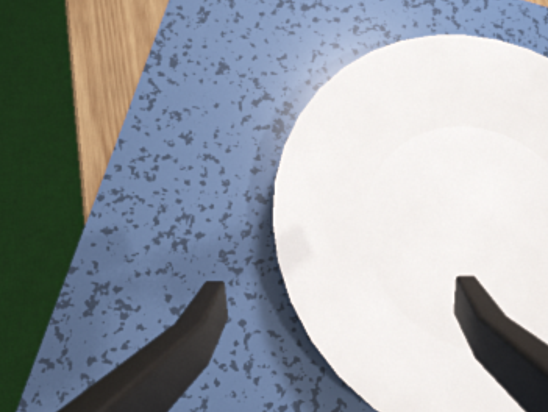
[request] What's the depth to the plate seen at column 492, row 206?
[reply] 289 millimeters
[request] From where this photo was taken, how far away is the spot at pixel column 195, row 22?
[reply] 329 millimeters
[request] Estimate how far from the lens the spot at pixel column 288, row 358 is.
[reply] 256 millimeters
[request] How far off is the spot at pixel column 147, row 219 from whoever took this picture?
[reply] 280 millimeters
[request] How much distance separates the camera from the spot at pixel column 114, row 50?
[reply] 322 millimeters
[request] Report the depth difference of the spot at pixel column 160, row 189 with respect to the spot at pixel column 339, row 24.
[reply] -50 millimeters
